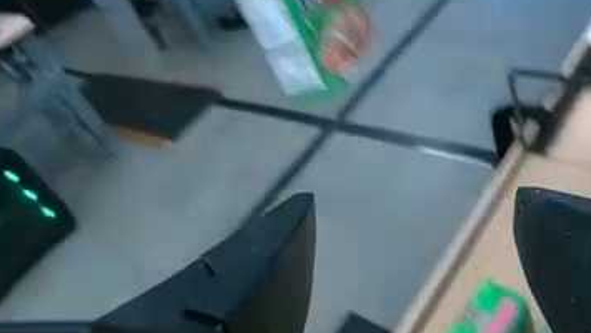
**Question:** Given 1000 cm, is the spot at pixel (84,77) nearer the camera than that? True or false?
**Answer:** True

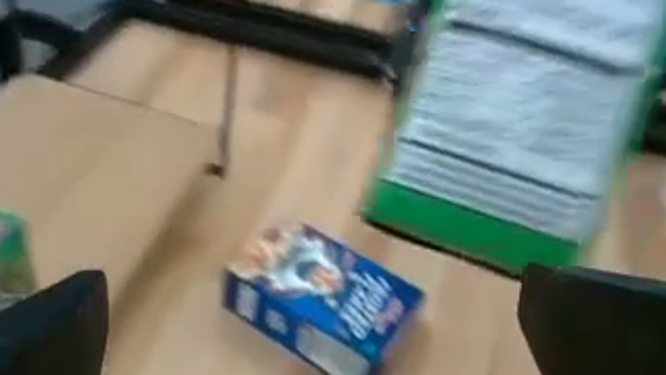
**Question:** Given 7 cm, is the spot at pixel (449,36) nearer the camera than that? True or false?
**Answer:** False

